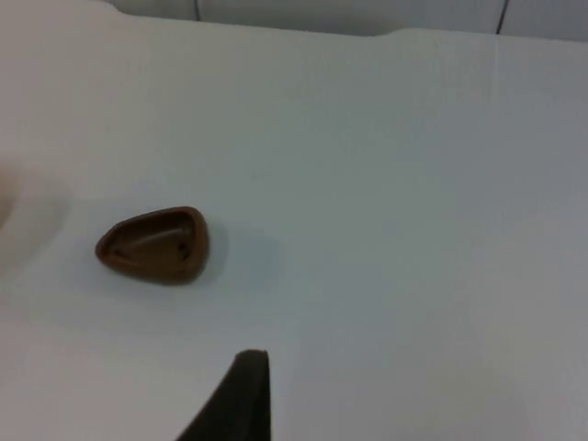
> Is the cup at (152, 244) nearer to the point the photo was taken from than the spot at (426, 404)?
Nope.
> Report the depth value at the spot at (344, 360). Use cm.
41.6 cm.
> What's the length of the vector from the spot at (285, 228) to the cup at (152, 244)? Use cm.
11.6 cm.
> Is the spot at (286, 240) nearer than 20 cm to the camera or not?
Nope.
